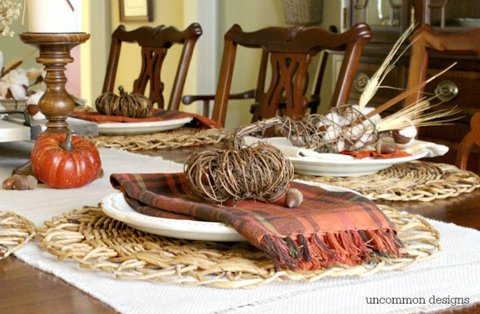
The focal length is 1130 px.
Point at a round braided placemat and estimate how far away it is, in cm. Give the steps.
Location: (206, 257)
Opposite edges: (41, 245), (437, 254)
Size in pixels = √((437 - 41)² + (254 - 245)²) = 396 px
Physical size ≈ 37.8 cm
Distance = focal length · physical size / size in pixels = 1130 · 37.8 / 396 = 107.9 cm
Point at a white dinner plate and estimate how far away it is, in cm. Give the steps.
Location: (177, 226)
Opposite edges: (107, 215), (357, 193)
Size in pixels = √((357 - 107)² + (215 - 193)²) = 251 px
Physical size ≈ 24.1 cm
Distance = focal length · physical size / size in pixels = 1130 · 24.1 / 251 = 108.5 cm
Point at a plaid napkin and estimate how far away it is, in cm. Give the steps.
Location: (276, 223)
Opposite edges: (113, 185), (401, 245)
Size in pixels = √((401 - 113)² + (245 - 185)²) = 294 px
Physical size ≈ 28.0 cm
Distance = focal length · physical size / size in pixels = 1130 · 28.0 / 294 = 107.6 cm
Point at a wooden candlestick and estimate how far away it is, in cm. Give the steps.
Location: (54, 80)
Opposite edges: (30, 174), (59, 33)
Size in pixels = √((59 - 30)² + (174 - 33)²) = 144 px
Physical size ≈ 19.9 cm
Distance = focal length · physical size / size in pixels = 1130 · 19.9 / 144 = 156.2 cm
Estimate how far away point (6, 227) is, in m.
1.222
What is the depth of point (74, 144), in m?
1.544
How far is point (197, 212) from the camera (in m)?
1.103
